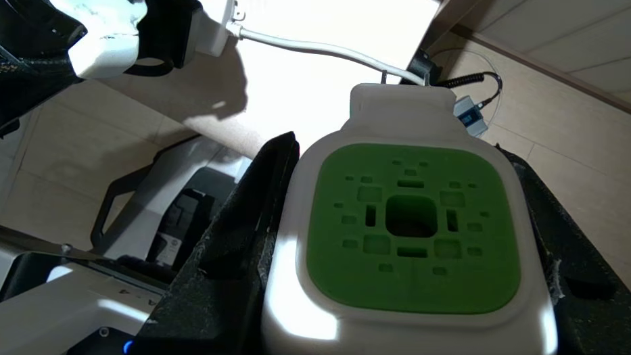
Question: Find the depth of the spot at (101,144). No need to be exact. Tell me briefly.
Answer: The distance between the lens and the spot at (101,144) is 47 in.

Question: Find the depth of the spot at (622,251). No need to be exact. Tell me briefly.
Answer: The distance between the lens and the spot at (622,251) is 44 in.

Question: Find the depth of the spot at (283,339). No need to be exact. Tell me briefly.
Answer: The distance between the lens and the spot at (283,339) is 3 in.

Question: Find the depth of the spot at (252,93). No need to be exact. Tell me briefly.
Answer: The distance between the lens and the spot at (252,93) is 16 in.

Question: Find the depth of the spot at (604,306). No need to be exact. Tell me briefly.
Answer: The distance between the lens and the spot at (604,306) is 3 in.

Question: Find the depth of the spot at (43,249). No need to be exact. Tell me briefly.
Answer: The distance between the lens and the spot at (43,249) is 19 in.

